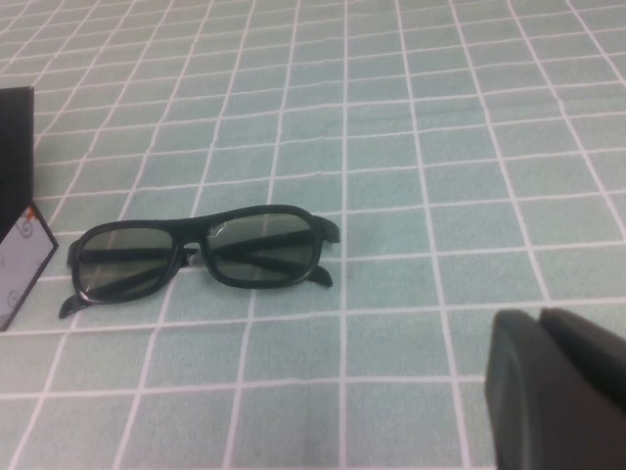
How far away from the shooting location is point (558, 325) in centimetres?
10.2

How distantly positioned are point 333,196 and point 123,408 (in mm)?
179

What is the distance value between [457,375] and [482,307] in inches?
1.70

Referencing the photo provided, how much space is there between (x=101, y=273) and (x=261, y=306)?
106 millimetres

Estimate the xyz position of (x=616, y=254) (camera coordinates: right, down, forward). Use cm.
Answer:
(15.9, 0.3, 31.1)

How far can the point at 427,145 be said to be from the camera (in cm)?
40.6

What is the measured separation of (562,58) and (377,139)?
170mm

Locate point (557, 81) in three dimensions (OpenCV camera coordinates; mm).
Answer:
(181, -122, 441)

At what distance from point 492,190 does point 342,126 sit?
0.13m

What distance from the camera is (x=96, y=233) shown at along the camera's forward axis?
379 millimetres

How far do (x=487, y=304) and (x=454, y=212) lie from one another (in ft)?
0.24

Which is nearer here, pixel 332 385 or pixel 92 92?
pixel 332 385

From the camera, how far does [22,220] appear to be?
0.36 metres

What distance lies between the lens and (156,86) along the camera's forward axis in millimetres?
533

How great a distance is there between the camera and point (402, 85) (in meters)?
0.47

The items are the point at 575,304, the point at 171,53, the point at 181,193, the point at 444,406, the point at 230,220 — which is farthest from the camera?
the point at 171,53

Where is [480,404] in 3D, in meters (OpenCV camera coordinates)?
(0.074, 0.068, 0.259)

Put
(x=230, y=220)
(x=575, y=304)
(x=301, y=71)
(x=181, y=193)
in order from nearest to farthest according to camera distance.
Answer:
(x=575, y=304), (x=230, y=220), (x=181, y=193), (x=301, y=71)

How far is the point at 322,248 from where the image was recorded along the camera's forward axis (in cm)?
34.7

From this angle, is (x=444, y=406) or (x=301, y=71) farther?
(x=301, y=71)

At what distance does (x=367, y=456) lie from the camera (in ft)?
0.82

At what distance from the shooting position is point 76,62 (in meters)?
0.60

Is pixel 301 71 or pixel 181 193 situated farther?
pixel 301 71
